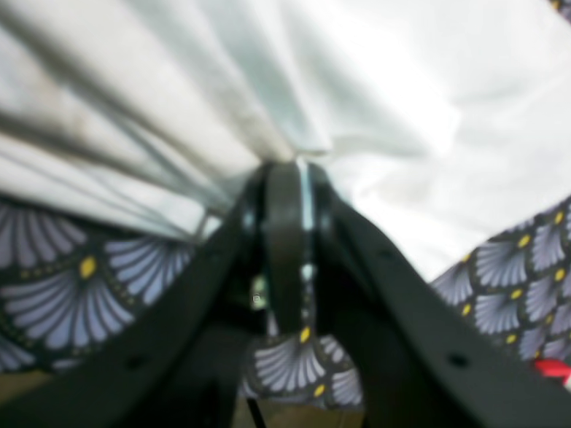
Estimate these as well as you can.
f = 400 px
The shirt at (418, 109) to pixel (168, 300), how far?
8.5 cm
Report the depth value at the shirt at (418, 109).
11.4 cm
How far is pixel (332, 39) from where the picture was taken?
9.8 cm
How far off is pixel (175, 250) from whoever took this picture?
11.9 cm
